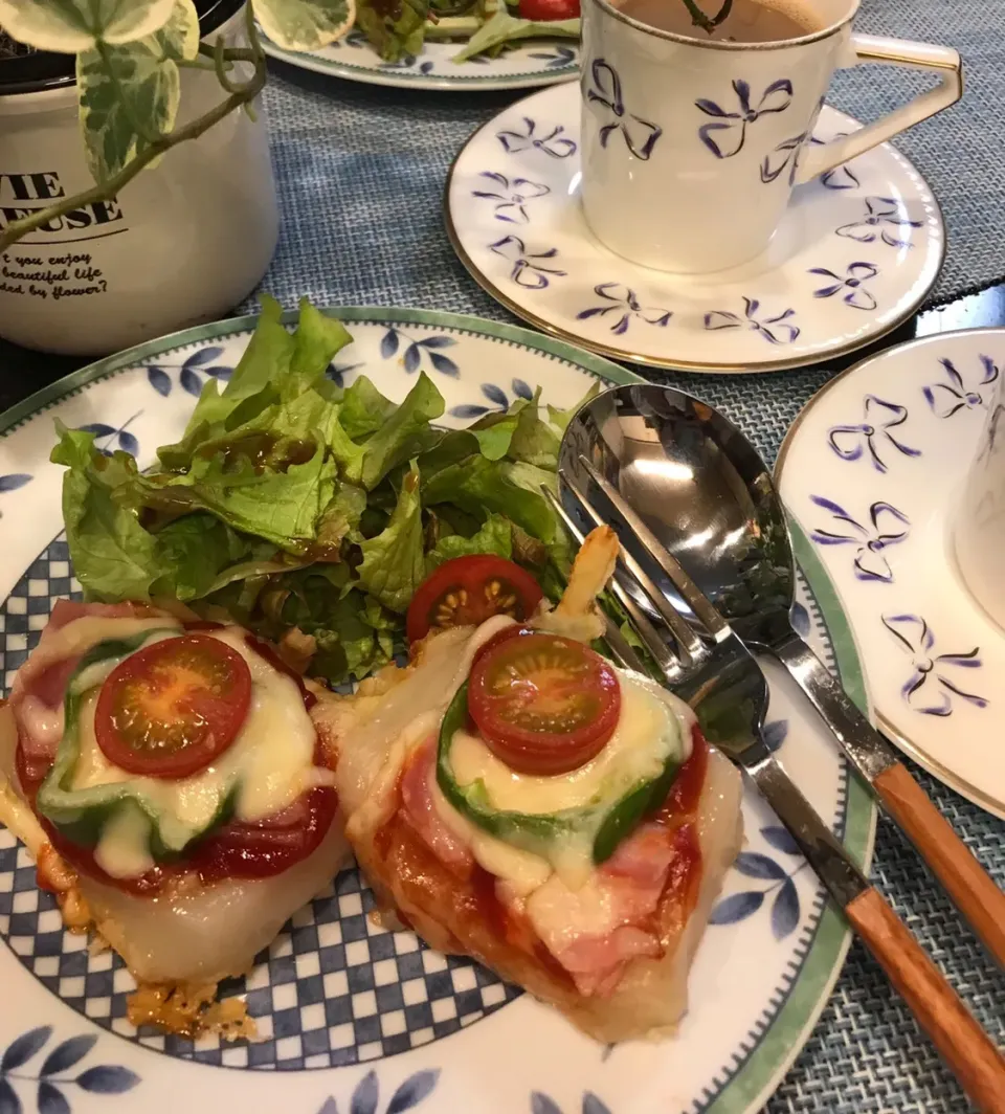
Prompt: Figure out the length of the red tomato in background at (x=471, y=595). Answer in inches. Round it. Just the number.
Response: 1

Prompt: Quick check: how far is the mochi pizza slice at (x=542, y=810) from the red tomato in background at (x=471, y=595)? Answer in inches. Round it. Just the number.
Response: 2

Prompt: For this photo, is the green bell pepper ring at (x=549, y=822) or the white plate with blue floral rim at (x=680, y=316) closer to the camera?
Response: green bell pepper ring

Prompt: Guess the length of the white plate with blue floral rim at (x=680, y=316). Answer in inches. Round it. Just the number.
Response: 5

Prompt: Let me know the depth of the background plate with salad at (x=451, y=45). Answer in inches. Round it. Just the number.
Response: 17

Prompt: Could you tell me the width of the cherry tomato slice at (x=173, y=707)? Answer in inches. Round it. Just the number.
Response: 1

